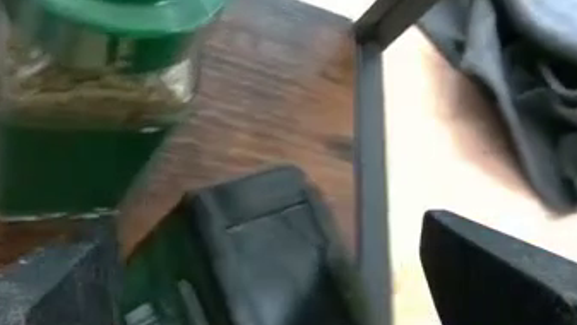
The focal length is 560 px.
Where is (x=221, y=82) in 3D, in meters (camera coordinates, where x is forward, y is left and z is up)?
(0.222, 0.027, 0.032)

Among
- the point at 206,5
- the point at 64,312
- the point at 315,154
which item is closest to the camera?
the point at 64,312

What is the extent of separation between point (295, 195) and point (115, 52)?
0.159 ft

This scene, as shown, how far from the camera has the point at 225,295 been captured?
0.353 feet

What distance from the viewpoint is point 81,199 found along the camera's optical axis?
0.530 feet

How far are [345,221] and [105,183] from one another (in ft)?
0.337

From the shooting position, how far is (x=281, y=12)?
252 millimetres

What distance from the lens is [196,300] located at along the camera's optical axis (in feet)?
0.379

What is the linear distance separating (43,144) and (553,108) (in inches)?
16.87

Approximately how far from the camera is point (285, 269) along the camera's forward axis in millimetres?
113

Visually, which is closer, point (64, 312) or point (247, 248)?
point (64, 312)

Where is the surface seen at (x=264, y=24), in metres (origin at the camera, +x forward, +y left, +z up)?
(0.245, 0.011, 0.061)

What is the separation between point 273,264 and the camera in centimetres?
11.3

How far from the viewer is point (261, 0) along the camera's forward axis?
0.250 m

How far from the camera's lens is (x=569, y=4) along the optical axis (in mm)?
494

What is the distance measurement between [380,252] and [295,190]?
0.114 meters

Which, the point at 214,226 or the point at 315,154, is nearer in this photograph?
the point at 214,226

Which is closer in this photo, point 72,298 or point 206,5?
point 72,298

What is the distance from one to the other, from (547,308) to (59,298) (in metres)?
0.065

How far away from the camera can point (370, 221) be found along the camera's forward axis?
0.754 feet

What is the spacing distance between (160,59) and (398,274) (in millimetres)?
293

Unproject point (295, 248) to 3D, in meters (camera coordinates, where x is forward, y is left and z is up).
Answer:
(0.116, -0.001, -0.018)

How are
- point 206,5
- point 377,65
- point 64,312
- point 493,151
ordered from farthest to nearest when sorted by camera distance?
1. point 493,151
2. point 377,65
3. point 206,5
4. point 64,312
